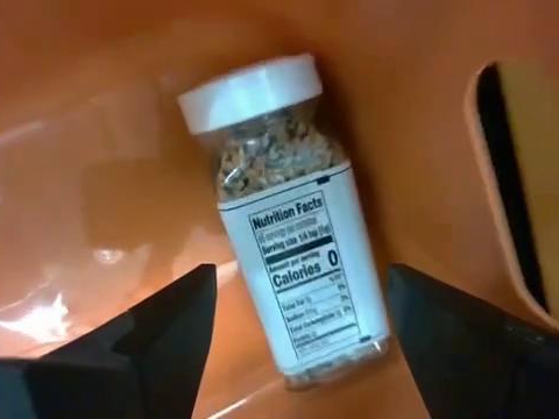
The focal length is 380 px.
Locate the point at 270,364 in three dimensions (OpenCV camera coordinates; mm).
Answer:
(-4, 69, 168)

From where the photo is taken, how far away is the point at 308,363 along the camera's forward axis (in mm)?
127

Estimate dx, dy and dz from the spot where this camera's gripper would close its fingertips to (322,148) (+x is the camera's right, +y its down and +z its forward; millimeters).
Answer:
(5, -38, 2)

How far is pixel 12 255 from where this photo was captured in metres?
0.14

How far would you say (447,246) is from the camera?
0.397 feet

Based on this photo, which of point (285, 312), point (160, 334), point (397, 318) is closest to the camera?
point (160, 334)

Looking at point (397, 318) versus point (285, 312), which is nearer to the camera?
point (397, 318)

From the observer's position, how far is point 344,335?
12.6cm

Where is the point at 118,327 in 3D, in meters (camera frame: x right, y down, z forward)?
(-0.029, 0.021, 0.066)

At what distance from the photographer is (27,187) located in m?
0.13

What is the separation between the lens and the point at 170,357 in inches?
2.74

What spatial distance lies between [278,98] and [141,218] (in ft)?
0.24

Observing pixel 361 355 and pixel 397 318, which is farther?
pixel 361 355

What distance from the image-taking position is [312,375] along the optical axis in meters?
0.13

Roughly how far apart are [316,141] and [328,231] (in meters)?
0.03

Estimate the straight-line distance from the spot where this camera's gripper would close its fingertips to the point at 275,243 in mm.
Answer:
13

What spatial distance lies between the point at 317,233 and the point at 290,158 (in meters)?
0.02

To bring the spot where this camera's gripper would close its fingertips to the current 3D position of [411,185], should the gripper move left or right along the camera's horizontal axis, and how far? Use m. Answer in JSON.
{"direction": "right", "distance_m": 0.035}

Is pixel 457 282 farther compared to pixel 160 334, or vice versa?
pixel 457 282

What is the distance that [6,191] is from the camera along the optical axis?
0.429 feet

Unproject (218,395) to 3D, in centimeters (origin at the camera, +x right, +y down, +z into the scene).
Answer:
(-2.7, 8.3, 16.6)

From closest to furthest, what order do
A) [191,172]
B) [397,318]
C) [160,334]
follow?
[160,334]
[397,318]
[191,172]

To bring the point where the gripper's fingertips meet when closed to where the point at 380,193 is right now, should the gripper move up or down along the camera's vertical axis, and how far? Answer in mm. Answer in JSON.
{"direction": "up", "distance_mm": 26}

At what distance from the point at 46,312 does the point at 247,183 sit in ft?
0.33

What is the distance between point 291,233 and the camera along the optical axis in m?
0.11

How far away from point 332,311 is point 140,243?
0.255 ft
